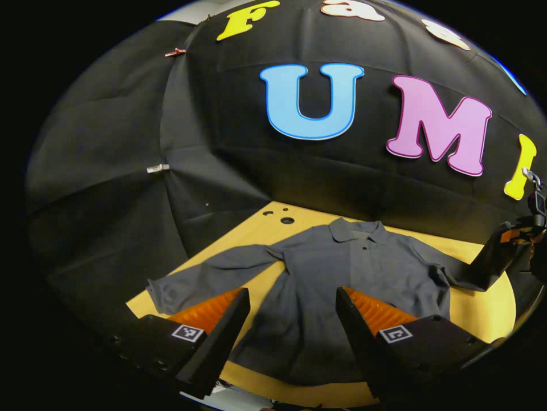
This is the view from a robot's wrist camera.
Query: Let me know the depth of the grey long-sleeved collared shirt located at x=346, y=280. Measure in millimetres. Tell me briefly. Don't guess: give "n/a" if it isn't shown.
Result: It's roughly 387 mm from the lens.
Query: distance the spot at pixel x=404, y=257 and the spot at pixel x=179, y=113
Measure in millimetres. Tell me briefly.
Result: 1075 mm or so.
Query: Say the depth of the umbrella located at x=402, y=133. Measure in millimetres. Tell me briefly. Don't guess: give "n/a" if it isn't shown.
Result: n/a
